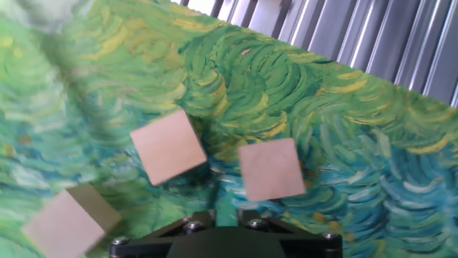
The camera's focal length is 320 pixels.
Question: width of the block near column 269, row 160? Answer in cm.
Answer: The span of the block near column 269, row 160 from edge to edge is 6.1 cm.

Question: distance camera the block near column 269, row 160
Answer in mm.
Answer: The distance from the camera to the block near column 269, row 160 is 332 mm.

